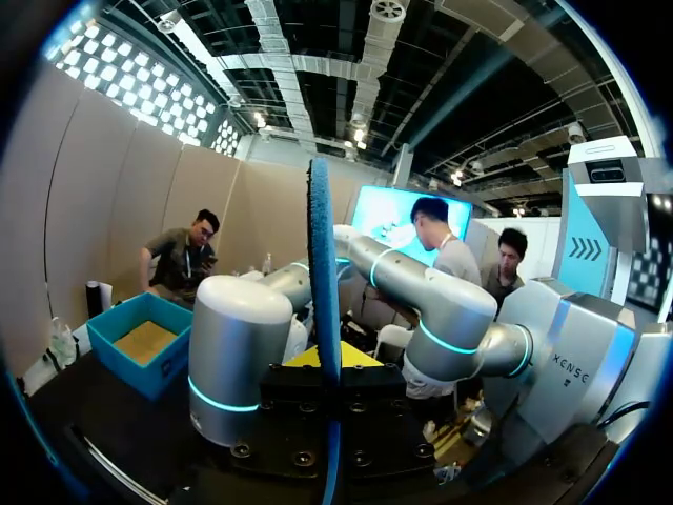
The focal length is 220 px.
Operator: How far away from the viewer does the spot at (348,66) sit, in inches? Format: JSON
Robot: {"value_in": 105.2}
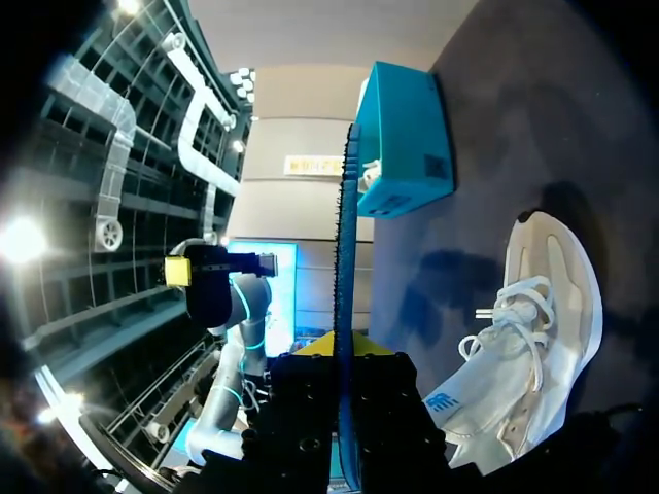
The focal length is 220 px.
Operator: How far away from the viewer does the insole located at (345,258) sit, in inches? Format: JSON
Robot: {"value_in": 3.8}
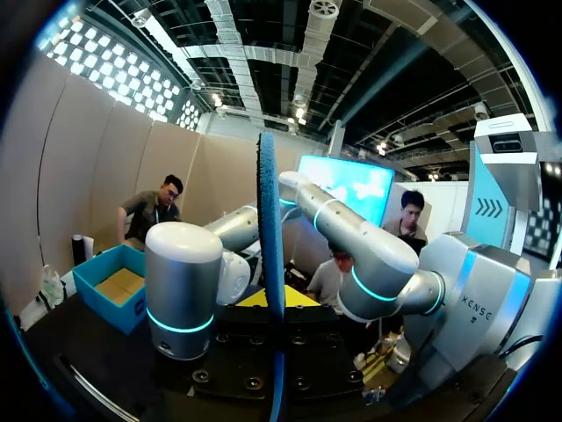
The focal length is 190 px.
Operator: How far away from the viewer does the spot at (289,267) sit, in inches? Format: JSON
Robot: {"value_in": 75.0}
